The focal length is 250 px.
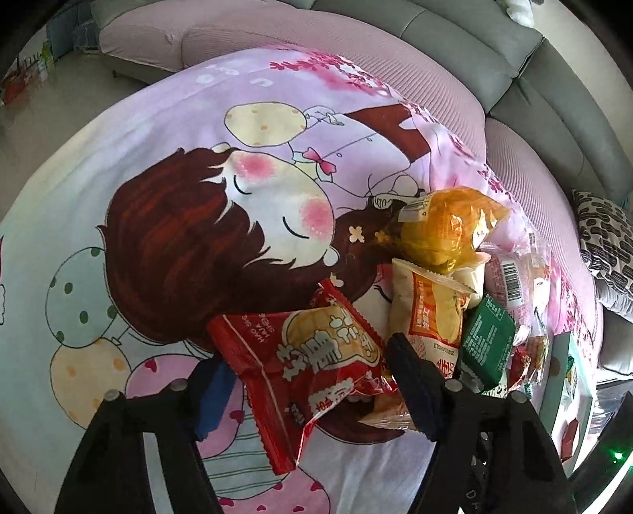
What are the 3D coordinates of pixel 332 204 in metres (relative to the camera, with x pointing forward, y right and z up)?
(0.165, 0.011, 0.036)

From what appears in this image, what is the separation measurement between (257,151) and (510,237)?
0.297 metres

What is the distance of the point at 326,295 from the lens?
0.118 m

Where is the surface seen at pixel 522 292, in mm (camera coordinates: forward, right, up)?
(159, 180, -27)

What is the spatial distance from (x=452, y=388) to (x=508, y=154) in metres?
0.613

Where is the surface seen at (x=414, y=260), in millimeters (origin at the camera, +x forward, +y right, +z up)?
(154, 64, -2)

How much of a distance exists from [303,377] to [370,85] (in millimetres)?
343

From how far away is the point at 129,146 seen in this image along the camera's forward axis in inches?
5.23

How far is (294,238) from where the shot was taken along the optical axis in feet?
0.487

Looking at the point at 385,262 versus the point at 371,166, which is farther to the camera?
the point at 371,166

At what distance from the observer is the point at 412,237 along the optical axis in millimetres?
148

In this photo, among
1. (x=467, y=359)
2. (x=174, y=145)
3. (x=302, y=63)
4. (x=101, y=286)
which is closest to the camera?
(x=101, y=286)

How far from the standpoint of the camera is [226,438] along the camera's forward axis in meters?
0.096

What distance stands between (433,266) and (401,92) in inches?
12.89

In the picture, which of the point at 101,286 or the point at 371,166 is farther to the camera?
the point at 371,166

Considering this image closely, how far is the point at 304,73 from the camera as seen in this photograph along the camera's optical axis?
228 mm

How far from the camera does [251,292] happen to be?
0.129 m

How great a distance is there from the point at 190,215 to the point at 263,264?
53mm

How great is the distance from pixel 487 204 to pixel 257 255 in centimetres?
16.9

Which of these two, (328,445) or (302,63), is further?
(302,63)

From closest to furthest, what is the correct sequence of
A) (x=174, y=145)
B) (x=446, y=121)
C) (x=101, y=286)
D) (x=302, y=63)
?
(x=101, y=286)
(x=174, y=145)
(x=302, y=63)
(x=446, y=121)

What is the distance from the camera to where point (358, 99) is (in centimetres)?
23.5

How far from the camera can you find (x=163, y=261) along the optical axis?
4.56 inches
